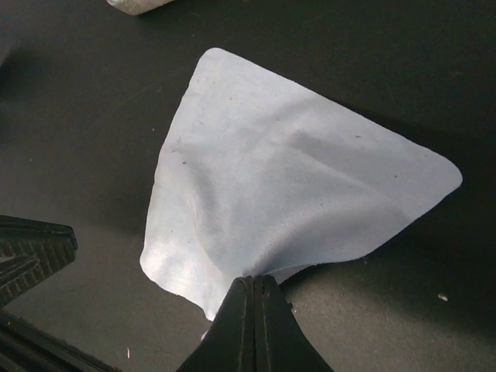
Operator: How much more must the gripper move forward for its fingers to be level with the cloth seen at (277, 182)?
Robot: 0.051 m
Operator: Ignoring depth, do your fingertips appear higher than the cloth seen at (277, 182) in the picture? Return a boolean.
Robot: false
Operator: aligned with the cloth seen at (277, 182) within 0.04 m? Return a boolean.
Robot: true
